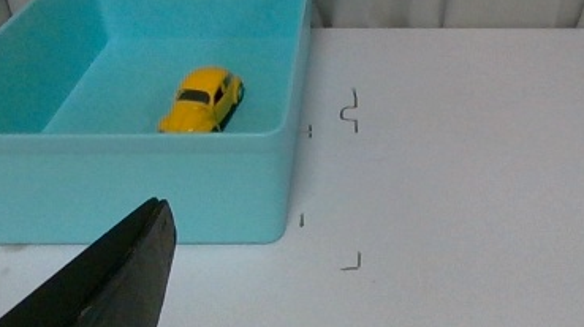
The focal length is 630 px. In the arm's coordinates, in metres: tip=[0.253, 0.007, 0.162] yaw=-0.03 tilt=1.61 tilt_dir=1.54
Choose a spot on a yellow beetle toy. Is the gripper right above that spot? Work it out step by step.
Yellow beetle toy: pixel (201, 100)
Spot straight below the gripper: below the picture
Gap right in the picture: about -0.129 m
Gap up in the picture: about 0.345 m
Picture right, in the arm's axes = (cos(yaw), sin(yaw)) = (cos(-0.03), sin(-0.03)) = (1.000, -0.030)
Picture up, in the arm's axes = (-sin(yaw), cos(yaw)) = (0.030, 1.000)
Move = gap right * picture right + gap up * picture up = -0.129 * (1.000, -0.030) + 0.345 * (0.030, 1.000) = (-0.119, 0.349) m
Target = tip + move = (0.253, 0.007) + (-0.119, 0.349) = (0.134, 0.356) m
Distance to move = sqrt((-0.119)^2 + 0.349^2) = 0.369 m
Lined up (within 0.02 m)? 0.369 >= 0.02, so no
